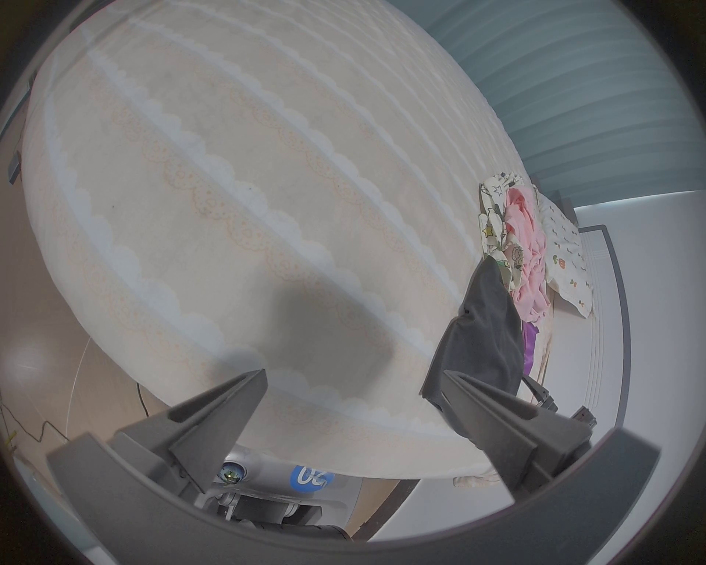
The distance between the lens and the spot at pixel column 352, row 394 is 130 millimetres.
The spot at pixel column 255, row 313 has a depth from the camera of 101 millimetres.
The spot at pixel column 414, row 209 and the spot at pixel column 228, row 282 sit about 172 millimetres from each other.
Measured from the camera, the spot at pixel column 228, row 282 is 94 millimetres away.
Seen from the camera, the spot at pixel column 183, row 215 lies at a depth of 81 millimetres.
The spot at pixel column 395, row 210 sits 165 millimetres from the camera.
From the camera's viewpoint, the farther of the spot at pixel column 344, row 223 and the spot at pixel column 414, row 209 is the spot at pixel column 414, row 209.
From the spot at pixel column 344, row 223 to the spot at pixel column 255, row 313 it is 87 millimetres.
